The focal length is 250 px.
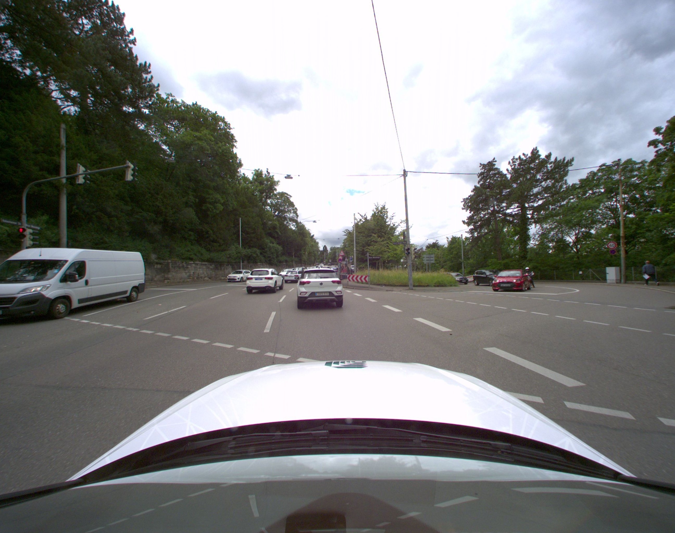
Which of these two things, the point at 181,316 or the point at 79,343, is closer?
the point at 79,343

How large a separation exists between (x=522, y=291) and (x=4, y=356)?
67.7ft

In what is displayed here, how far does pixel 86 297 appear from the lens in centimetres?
946

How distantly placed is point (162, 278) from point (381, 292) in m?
20.8

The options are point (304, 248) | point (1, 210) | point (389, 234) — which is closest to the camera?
point (1, 210)

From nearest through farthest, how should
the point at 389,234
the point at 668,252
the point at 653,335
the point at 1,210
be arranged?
the point at 653,335 → the point at 1,210 → the point at 668,252 → the point at 389,234

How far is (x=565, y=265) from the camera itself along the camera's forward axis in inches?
1023

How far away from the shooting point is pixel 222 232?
107 ft

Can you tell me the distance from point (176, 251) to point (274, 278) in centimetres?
1556

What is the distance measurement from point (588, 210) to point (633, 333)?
25.6 m

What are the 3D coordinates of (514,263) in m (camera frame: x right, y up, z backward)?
(24.92, 0.25, -36.59)

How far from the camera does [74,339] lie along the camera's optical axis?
229 inches

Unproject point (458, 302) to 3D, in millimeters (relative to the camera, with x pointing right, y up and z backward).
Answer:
(4854, -1550, -10580)

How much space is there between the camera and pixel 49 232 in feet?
46.1

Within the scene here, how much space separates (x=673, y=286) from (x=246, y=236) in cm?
4204

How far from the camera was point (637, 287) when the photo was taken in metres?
15.8

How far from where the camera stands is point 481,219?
3559 cm

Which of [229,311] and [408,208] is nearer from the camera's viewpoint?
[229,311]

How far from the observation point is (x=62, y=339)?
5924 millimetres

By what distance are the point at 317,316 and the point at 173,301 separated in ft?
29.7

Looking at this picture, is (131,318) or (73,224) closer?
(131,318)

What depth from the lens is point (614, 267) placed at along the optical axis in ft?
67.7

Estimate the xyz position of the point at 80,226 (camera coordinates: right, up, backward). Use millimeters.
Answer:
(-18297, 2626, -17619)
